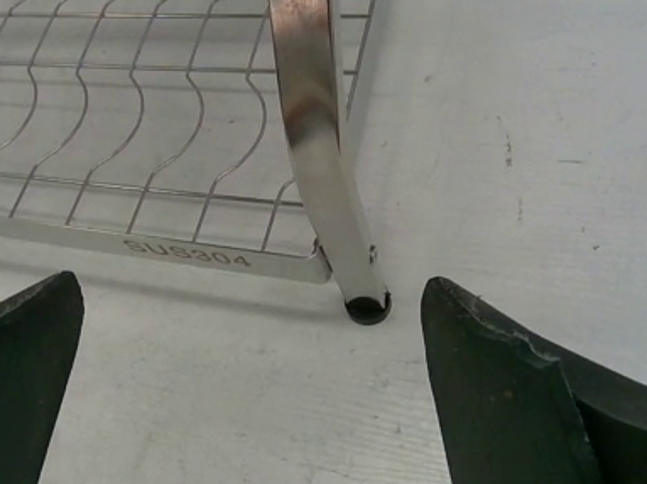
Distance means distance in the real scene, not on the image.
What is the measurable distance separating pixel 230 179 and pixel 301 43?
20.8cm

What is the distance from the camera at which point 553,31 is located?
1.302 ft

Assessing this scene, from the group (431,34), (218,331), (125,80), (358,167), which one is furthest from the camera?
(125,80)

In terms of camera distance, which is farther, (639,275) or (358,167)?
(358,167)

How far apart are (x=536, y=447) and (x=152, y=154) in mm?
366

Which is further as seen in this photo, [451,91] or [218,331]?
[451,91]

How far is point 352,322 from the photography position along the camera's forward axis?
1.129 ft

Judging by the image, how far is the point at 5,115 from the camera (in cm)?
45.9

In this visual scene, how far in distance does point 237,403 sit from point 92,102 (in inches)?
9.50

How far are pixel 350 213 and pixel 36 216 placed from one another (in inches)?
10.02

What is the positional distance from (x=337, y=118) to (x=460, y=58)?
217mm

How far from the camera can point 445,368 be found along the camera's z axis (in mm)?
133

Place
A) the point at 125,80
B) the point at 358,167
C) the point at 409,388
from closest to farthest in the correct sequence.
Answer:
the point at 409,388
the point at 358,167
the point at 125,80

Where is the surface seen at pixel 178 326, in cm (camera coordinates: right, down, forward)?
(-8.0, 4.7, 36.3)

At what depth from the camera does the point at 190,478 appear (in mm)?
327

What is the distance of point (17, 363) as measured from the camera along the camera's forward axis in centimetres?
11.2

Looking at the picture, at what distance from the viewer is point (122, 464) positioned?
0.336m

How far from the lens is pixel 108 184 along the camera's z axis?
0.410 meters

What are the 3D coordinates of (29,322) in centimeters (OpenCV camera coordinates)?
(-5.3, 1.5, 11.7)

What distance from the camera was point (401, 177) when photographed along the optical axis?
1.230 ft

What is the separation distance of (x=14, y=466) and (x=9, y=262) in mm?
327

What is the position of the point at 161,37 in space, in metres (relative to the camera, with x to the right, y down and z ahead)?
(-0.115, -0.146, 0.460)
